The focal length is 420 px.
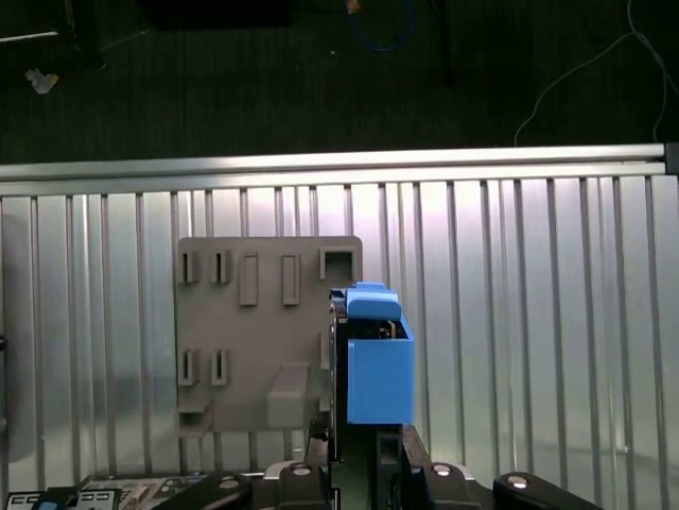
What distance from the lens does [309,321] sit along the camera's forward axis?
1.534 ft

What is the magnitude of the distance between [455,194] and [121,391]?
0.44 m

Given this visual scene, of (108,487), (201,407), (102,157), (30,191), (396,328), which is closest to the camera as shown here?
(396,328)

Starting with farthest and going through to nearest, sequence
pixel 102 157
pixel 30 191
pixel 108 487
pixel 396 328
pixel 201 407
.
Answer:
pixel 102 157
pixel 30 191
pixel 201 407
pixel 108 487
pixel 396 328

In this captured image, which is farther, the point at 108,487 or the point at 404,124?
the point at 404,124

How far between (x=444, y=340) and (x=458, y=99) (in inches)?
40.78

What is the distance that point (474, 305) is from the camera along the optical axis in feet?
1.59

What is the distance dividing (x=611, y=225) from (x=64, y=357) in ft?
2.13

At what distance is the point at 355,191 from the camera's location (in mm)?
480

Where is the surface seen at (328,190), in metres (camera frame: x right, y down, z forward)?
(-0.013, -0.079, 0.479)

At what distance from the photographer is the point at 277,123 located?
1279 millimetres

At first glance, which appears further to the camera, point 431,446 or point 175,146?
point 175,146

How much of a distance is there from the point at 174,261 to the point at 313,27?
1.09m

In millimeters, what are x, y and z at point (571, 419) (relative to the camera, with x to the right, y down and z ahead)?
(271, 186, 486)

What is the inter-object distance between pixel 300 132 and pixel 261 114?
0.433 feet

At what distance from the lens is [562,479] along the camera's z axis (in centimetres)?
48.5

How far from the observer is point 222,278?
1.462 feet

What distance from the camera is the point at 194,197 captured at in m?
0.47

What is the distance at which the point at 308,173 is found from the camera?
1.567 ft

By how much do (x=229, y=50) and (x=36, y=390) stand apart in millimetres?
1132

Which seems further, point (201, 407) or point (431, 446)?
point (431, 446)

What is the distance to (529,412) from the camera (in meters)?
0.48

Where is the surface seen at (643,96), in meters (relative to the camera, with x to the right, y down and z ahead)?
(0.963, -0.521, 1.317)
